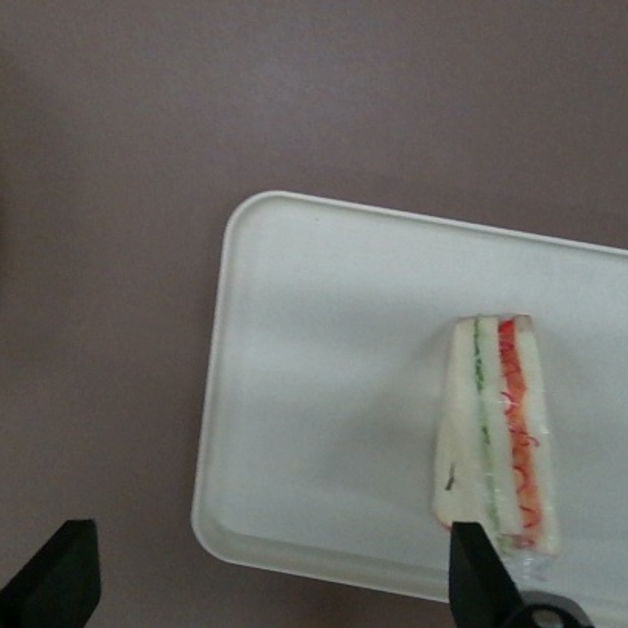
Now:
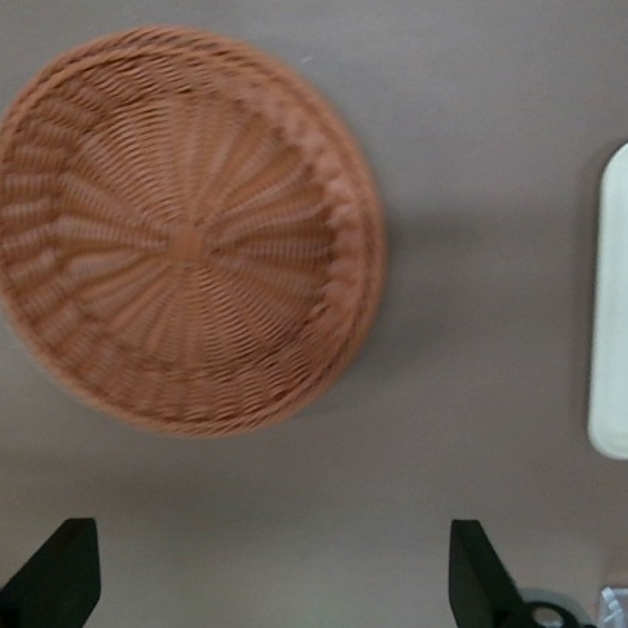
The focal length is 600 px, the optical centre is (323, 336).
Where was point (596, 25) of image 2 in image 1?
[242, 58]
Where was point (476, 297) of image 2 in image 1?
[85, 331]
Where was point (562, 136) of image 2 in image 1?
[195, 172]
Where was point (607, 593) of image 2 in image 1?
out of view
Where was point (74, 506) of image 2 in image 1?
out of view
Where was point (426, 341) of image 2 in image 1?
[27, 368]
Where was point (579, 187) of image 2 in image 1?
[209, 235]
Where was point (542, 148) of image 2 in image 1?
[172, 180]
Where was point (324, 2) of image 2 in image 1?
out of view
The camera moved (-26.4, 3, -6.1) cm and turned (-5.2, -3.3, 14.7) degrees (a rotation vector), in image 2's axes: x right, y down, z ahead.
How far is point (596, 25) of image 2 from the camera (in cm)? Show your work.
In image 1: (242, 58)
Lens distortion: small
With the camera's turn undone = (242, 58) rotated by (5.2, 3.3, -14.7) degrees = (196, 19)
Parallax in x = 196 - 596 = -400 px
Pixels from centre = 196 - 323 = -127 px
Depth = (focal length * move right - pixels from centre * move ahead) / parallax = (600 * (-26.4) - (-127) * (-6.1)) / (-400) = (-15840 - 774.7) / (-400) = -16614.7 / (-400) = 41.5 cm
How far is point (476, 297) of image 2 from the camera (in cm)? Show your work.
In image 1: (85, 331)
Lens distortion: small
With the camera's turn undone = (85, 331) rotated by (5.2, 3.3, -14.7) degrees = (123, 333)
Parallax in x = 123 - 476 = -353 px
Pixels from centre = 123 - 323 = -200 px
Depth = (focal length * move right - pixels from centre * move ahead) / parallax = (600 * (-26.4) - (-200) * (-6.1)) / (-353) = (-15840 - 1220) / (-353) = -17060 / (-353) = 48.3 cm
